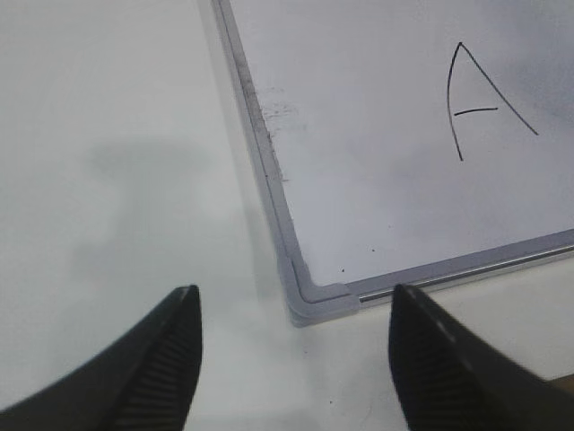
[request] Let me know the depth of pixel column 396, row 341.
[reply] 11.2 cm, roughly.
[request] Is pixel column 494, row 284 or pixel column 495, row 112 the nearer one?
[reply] I'd say pixel column 494, row 284.
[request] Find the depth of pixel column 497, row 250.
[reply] Its depth is about 32.0 cm.
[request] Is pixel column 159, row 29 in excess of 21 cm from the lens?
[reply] yes
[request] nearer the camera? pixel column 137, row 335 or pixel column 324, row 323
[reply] Pixel column 137, row 335 is closer.
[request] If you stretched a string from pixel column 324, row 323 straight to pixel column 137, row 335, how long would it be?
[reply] Around 22.0 cm, point to point.
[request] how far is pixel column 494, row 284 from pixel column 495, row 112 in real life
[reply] It comes to 16.0 cm.
